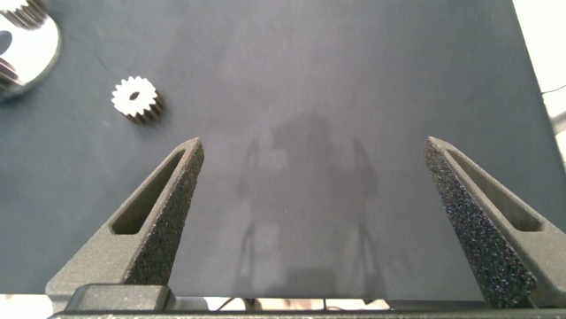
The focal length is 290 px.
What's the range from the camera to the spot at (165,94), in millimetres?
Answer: 313 millimetres
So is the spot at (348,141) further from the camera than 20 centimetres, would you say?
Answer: yes
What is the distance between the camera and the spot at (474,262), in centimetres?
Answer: 9 centimetres
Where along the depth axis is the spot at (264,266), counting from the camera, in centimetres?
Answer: 26 centimetres
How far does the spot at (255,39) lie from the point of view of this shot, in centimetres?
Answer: 34 centimetres
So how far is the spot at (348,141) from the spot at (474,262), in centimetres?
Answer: 21 centimetres
